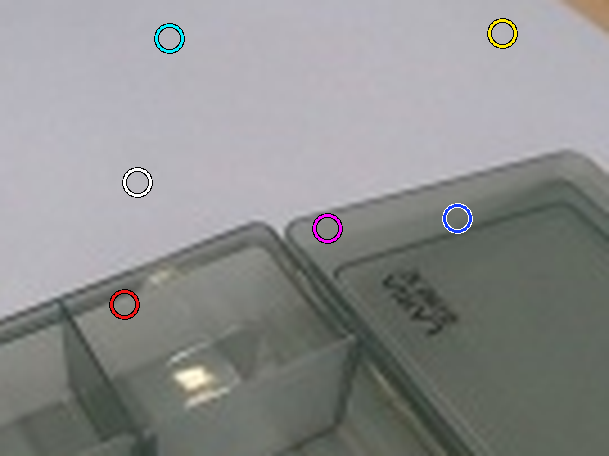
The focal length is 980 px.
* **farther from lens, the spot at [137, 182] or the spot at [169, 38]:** the spot at [169, 38]
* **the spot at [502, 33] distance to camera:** 45 cm
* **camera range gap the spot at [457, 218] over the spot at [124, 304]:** 6 cm
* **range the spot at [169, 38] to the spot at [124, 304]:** 18 cm
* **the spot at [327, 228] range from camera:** 31 cm
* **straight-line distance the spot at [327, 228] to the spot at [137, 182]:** 9 cm
